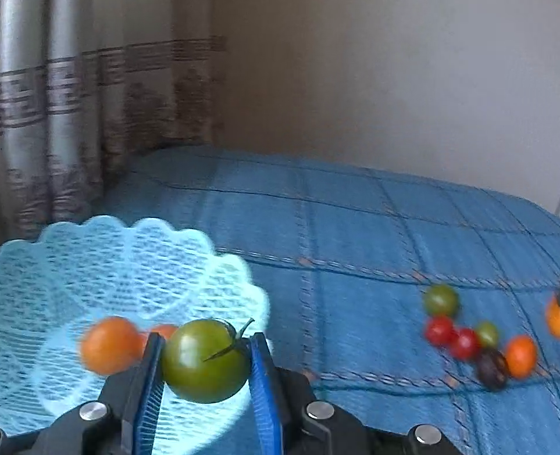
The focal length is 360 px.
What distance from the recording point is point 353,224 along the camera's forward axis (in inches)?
16.47

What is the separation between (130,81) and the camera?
521 millimetres

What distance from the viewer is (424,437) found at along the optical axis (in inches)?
2.60

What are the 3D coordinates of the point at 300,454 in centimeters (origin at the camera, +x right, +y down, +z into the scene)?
(0.7, 4.8, 6.6)

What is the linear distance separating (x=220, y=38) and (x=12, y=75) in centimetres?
93.7

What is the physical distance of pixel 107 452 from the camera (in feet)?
0.193

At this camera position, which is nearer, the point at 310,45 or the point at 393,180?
the point at 393,180

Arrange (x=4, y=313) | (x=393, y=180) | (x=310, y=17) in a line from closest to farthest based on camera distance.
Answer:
1. (x=4, y=313)
2. (x=393, y=180)
3. (x=310, y=17)

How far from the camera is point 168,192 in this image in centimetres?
41.8

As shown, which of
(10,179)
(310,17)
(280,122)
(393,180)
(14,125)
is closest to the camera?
(14,125)

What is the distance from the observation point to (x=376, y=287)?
0.332 metres

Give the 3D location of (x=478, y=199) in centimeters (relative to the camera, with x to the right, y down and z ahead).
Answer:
(35.8, -5.6, 57.1)

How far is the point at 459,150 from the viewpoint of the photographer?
1.192 metres

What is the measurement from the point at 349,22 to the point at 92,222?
1.060 meters

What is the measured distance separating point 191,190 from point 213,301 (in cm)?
21.5

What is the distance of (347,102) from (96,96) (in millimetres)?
945

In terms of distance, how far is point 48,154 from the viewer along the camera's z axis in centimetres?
26.0

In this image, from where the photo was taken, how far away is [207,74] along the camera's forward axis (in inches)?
29.31

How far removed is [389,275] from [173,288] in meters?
0.213

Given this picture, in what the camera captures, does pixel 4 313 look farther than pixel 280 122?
No

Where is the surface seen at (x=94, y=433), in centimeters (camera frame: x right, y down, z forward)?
(-3.8, 4.5, 6.0)

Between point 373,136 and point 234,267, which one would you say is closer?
point 234,267
